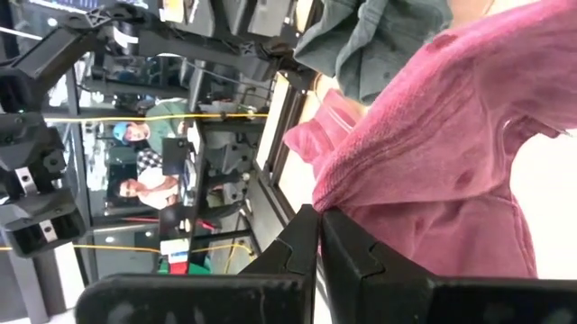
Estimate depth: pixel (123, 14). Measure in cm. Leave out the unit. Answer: 49.5
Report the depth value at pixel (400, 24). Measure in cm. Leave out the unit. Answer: 36.6
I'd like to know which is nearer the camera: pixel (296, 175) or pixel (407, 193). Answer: pixel (407, 193)
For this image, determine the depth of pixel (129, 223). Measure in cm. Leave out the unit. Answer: 393.7
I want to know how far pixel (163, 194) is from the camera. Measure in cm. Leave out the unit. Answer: 271.3
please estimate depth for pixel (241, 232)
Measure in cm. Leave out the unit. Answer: 326.1
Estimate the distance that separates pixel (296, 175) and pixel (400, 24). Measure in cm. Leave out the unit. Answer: 49.5
